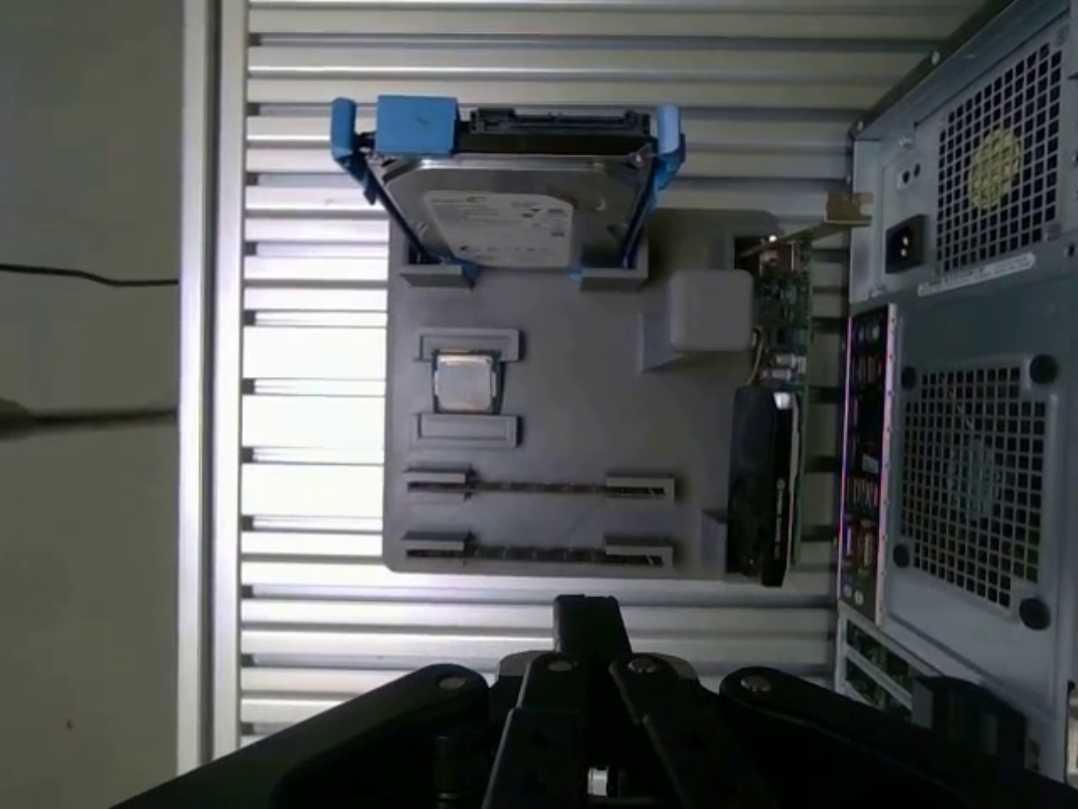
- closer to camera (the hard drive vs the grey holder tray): The hard drive.
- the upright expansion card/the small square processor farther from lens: The small square processor.
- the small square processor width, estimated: 1.4 inches.
